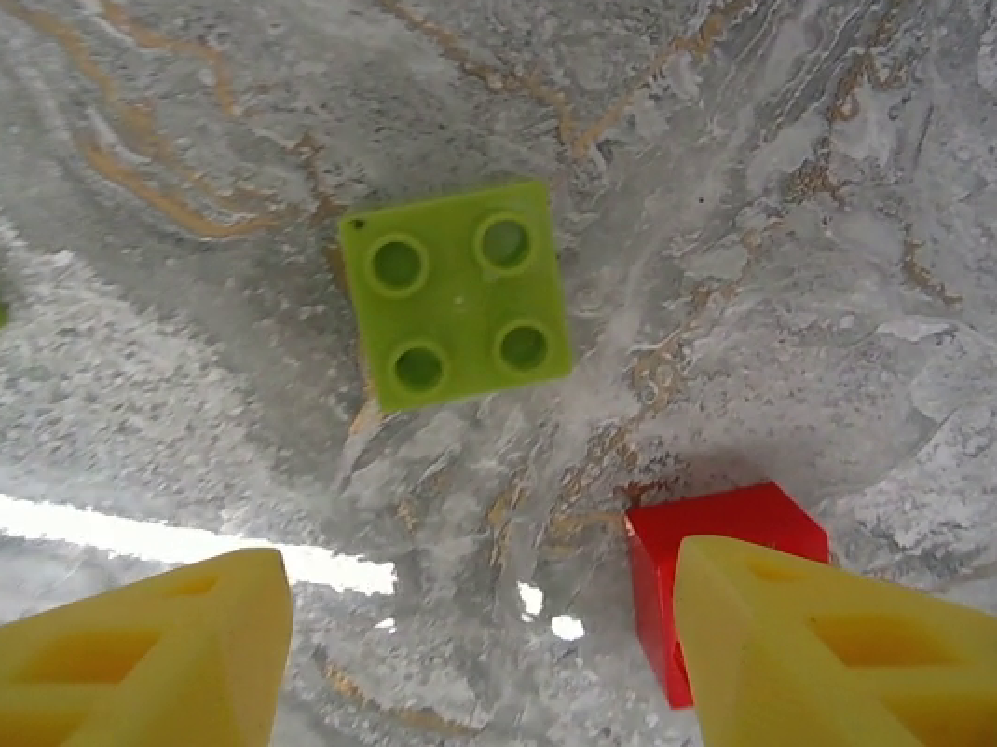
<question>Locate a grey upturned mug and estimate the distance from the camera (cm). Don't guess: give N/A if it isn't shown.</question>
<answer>N/A</answer>
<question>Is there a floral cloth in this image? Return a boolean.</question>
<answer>false</answer>
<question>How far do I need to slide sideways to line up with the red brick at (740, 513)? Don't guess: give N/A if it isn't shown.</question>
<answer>5.0 cm right</answer>
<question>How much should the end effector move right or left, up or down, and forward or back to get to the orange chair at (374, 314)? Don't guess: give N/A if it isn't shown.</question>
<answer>N/A</answer>
